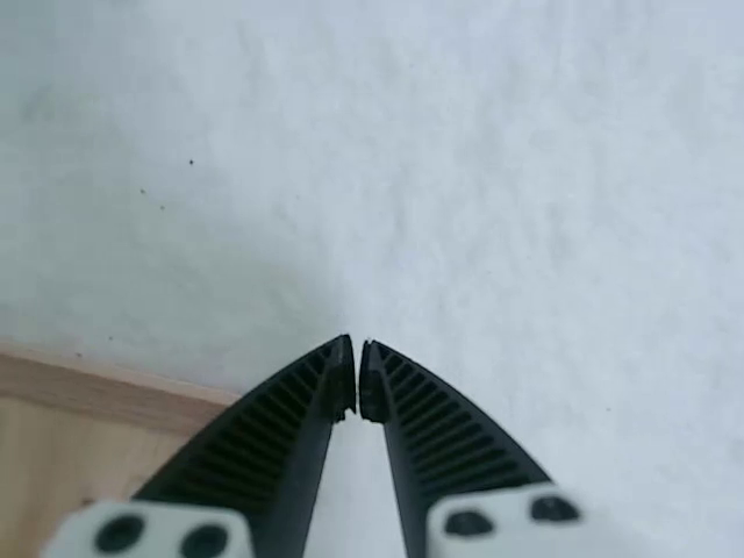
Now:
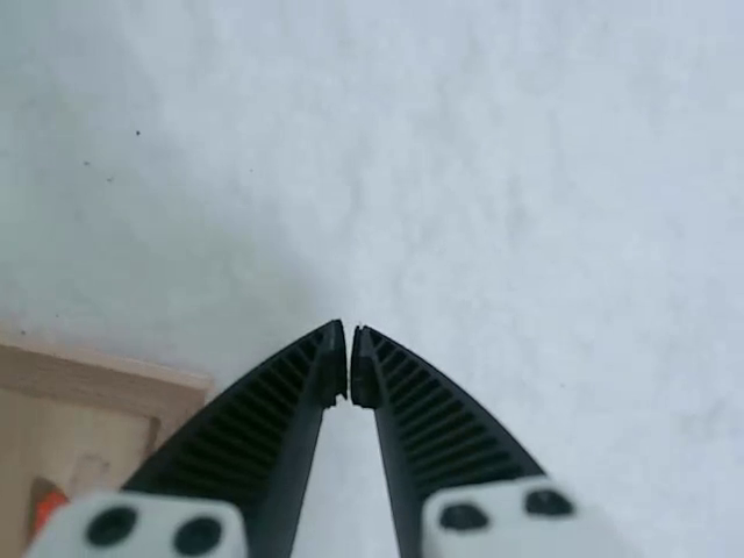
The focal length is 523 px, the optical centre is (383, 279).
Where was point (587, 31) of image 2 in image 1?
[628, 55]
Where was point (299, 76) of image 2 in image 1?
[343, 103]
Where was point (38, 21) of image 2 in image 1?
[90, 53]
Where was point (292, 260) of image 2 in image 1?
[336, 283]
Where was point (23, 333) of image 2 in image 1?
[77, 355]
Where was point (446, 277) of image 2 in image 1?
[488, 298]
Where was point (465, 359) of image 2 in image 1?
[506, 379]
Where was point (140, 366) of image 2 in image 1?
[189, 387]
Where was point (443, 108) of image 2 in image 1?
[485, 133]
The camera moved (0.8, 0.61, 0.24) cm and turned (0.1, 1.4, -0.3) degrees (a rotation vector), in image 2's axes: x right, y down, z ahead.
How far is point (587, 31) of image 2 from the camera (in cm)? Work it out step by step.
In image 1: (628, 55)
Lens distortion: small
Without the rotation = (628, 55) rotated by (-0.1, -1.4, 0.3) degrees = (614, 60)
Parallax in y = 60 - 31 = 29 px
Pixels from centre = 60 - 279 = -219 px
Depth = (focal length · move down - pixels from centre · move ahead) / parallax = (523 · 0.61 - (-219) · 0.24) / 29 = (319.03 - (-52.56)) / 29 = 371.59 / 29 = 12.8 cm
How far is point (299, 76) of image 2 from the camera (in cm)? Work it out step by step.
In image 1: (343, 103)
Lens distortion: small
Without the rotation = (343, 103) rotated by (-0.1, -1.4, 0.3) degrees = (331, 103)
Parallax in x = 331 - 299 = 32 px
Pixels from centre = 331 - 383 = -52 px
Depth = (focal length · move right - pixels from centre · move ahead) / parallax = (523 · 0.8 - (-52) · 0.24) / 32 = (418.4 - (-12.48)) / 32 = 430.88 / 32 = 13.5 cm
